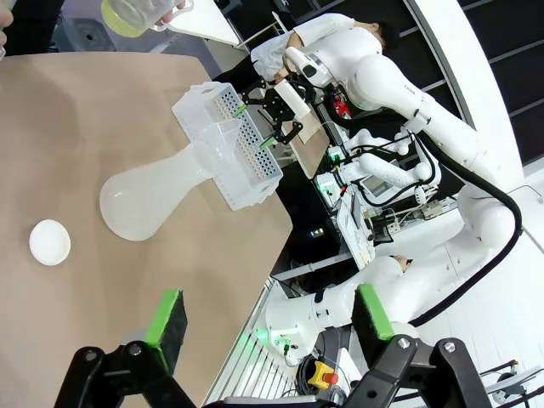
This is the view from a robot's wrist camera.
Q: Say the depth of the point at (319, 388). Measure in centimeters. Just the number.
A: 89.1
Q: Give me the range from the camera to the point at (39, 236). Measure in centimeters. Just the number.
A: 28.0
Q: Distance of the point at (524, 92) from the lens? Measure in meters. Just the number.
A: 3.054
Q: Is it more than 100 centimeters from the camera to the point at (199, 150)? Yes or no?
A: No
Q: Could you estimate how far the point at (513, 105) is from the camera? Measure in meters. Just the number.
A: 3.194
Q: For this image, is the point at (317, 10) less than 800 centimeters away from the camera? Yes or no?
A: Yes
